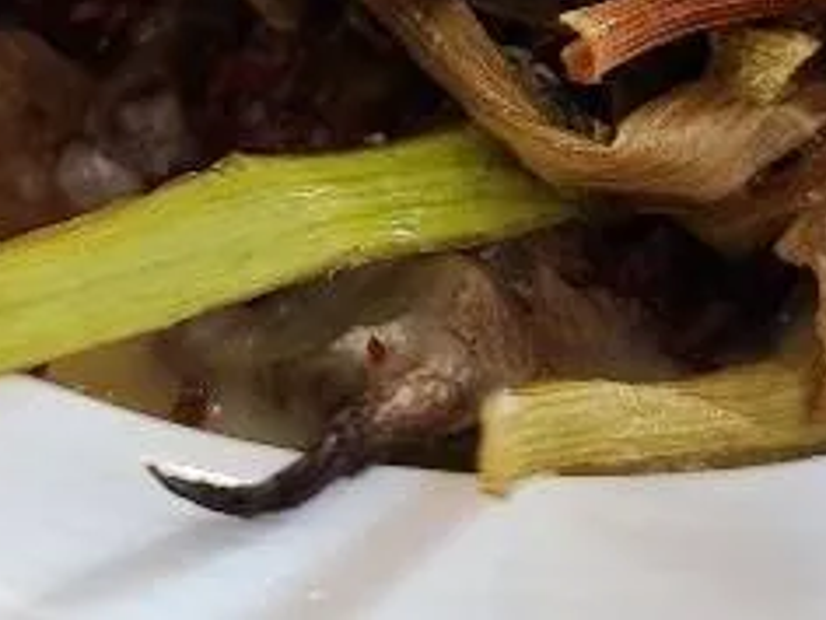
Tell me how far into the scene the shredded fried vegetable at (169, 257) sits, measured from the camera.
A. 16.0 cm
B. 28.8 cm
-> B
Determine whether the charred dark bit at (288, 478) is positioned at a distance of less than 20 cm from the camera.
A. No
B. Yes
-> A
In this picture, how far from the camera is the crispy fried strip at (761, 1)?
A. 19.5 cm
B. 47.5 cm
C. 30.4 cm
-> C
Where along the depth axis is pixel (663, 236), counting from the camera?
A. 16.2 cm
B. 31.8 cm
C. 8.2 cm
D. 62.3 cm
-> B
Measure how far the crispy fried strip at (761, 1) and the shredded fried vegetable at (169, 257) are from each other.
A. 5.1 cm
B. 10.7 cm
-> A
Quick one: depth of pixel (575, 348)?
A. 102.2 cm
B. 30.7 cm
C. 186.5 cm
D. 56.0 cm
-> B
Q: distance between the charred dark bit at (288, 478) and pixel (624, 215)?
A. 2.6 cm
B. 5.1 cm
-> B
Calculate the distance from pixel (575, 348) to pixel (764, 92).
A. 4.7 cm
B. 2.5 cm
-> B
